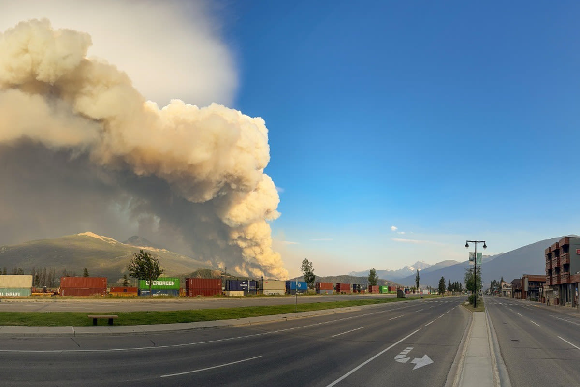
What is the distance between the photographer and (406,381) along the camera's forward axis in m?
10.9

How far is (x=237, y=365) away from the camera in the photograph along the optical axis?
12625mm

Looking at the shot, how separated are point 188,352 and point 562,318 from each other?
137 ft

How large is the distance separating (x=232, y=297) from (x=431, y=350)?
5846cm

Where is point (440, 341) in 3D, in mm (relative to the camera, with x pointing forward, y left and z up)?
(19422, -7319, -7178)

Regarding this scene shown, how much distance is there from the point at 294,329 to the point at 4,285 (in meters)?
63.3

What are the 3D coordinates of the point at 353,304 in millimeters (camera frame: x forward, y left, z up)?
(51219, -8148, -14221)

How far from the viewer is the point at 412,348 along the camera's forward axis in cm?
1686

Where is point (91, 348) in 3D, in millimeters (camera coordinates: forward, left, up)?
(14914, 7425, -5783)

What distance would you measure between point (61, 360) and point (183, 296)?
5650 centimetres

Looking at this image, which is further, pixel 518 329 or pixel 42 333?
pixel 518 329

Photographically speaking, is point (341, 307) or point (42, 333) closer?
point (42, 333)

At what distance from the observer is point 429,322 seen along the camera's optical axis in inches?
1171

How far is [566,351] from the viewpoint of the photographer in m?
17.0

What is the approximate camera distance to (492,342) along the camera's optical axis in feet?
61.4

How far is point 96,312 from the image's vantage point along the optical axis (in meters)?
28.1

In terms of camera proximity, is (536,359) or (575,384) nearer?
(575,384)

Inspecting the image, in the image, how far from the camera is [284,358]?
1408 cm

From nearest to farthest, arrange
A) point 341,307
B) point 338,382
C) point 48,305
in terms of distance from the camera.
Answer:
1. point 338,382
2. point 48,305
3. point 341,307

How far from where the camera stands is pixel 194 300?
58438 mm

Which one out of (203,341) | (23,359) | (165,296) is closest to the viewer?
(23,359)

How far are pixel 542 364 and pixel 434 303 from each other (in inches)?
2360

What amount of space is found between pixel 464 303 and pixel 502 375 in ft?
205
